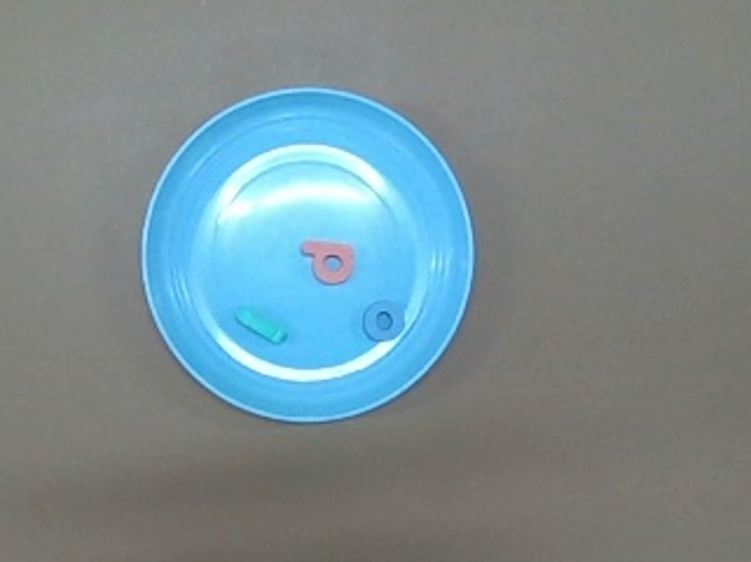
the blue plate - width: 0.198 m
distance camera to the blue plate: 0.547 m
